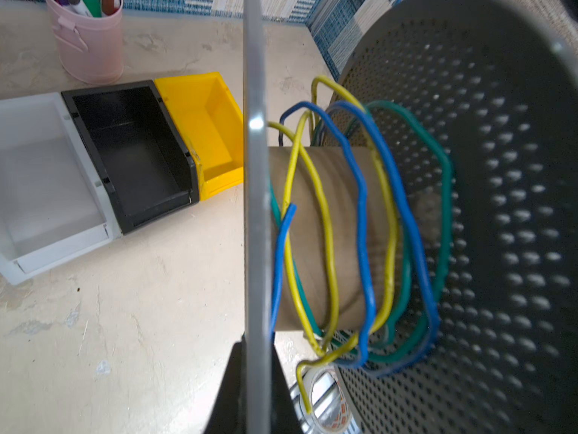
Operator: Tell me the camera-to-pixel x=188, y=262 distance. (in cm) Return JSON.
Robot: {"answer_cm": 39.0}
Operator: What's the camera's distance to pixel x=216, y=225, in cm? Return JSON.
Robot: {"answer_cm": 43.3}
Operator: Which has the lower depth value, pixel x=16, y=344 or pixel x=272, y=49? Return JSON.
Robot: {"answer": "pixel x=16, y=344"}
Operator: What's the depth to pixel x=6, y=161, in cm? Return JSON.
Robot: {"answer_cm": 29.0}
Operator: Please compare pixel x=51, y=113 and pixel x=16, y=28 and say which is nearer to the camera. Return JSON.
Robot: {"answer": "pixel x=51, y=113"}
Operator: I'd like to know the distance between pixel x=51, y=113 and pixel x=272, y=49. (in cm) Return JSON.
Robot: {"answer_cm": 53.4}
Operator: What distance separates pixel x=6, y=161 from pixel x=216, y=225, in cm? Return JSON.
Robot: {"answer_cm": 29.7}
